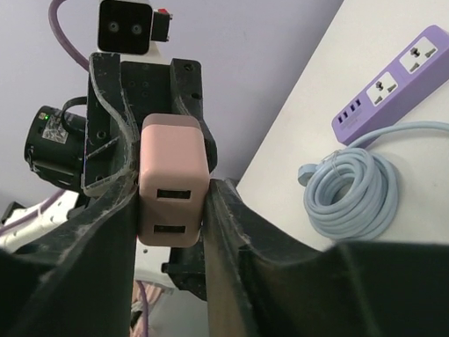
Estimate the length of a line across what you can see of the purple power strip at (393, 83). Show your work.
Physical size ≈ 5.6 cm
Edge pixels: (382, 70), (413, 107)
Size in pixels = √((413 − 382)² + (107 − 70)²) = 48 px
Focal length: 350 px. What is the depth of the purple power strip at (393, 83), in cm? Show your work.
Depth = focal length × physical size / size in pixels = 350 × 5.6 / 48 = 40.8 cm
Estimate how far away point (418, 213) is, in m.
0.329
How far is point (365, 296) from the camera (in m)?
0.031
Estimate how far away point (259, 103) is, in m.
0.726
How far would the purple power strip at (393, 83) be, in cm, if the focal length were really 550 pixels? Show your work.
Depth = focal length × physical size / size in pixels = 550 × 5.6 / 48 = 64.2 cm
